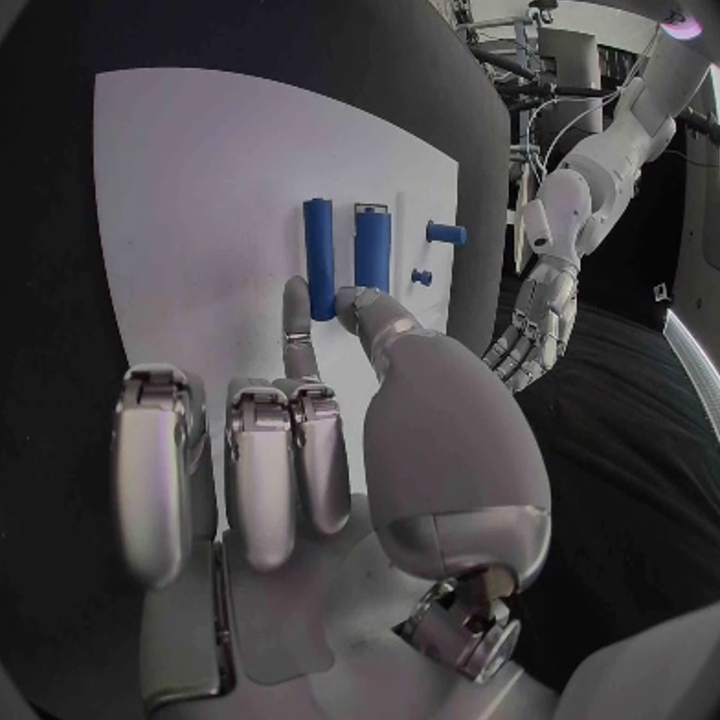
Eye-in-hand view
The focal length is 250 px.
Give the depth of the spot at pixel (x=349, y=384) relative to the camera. 22.4 centimeters
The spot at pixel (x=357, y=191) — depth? 17.7 centimeters
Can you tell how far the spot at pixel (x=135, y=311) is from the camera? 8.9 centimeters
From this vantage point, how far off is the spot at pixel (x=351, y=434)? 24.0 centimeters
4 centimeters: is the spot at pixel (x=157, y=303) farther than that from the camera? yep
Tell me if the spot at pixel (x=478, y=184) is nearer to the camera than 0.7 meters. yep
